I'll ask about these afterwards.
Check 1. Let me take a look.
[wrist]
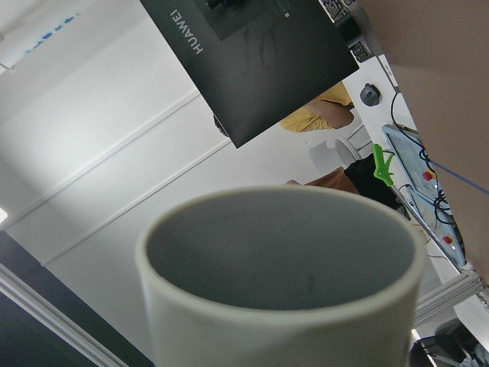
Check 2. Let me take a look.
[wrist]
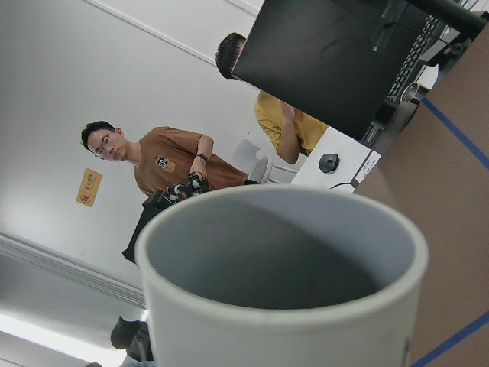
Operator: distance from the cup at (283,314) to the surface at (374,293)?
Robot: 0.07 metres
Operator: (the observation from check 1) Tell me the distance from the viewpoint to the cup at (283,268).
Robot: 0.15 metres
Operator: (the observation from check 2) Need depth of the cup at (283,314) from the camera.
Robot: 0.07 metres
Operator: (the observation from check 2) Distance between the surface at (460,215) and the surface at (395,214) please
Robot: 0.40 metres
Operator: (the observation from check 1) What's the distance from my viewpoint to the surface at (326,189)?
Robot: 0.14 metres
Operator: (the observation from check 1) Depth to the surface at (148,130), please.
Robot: 2.61 metres
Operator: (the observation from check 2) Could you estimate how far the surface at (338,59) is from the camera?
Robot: 0.72 metres
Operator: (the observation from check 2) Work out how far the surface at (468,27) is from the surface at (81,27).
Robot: 2.50 metres
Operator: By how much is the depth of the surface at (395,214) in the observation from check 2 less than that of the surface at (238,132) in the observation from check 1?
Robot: 0.63 metres
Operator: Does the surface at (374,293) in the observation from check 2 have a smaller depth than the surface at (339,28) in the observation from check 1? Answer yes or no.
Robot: Yes
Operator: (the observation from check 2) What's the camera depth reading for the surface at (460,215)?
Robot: 0.47 metres
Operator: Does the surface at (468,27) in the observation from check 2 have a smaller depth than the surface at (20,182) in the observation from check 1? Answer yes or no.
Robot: Yes
